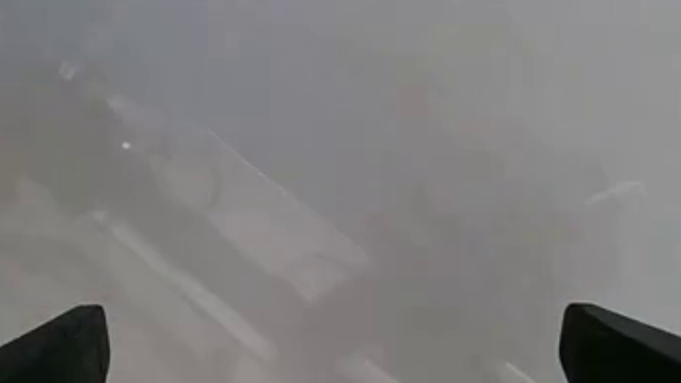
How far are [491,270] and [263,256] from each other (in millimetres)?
104

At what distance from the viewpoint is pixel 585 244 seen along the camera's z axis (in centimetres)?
28.6

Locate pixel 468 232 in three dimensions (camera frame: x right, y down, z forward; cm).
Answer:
(5.7, 1.9, 29.2)

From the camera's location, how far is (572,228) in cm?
28.7

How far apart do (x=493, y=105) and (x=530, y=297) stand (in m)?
0.09

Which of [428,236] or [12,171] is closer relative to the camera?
[428,236]

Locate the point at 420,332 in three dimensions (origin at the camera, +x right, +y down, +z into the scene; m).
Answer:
(0.036, 0.064, 0.288)

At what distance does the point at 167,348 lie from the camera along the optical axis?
300 millimetres

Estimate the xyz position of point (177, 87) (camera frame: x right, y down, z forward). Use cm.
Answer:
(-8.2, -5.2, 31.6)

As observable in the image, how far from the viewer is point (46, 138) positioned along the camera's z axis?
321 millimetres

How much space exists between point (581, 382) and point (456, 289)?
18.6 centimetres

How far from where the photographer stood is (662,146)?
0.29 metres

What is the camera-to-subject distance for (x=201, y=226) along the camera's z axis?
305mm

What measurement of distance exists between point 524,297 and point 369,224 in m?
0.07

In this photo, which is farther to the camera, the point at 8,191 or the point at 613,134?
the point at 8,191

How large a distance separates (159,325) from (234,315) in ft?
0.12

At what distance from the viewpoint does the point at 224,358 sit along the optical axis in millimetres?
296

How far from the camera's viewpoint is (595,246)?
0.936 feet

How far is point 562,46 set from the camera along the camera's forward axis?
0.977 feet

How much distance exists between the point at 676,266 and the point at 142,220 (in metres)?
0.24
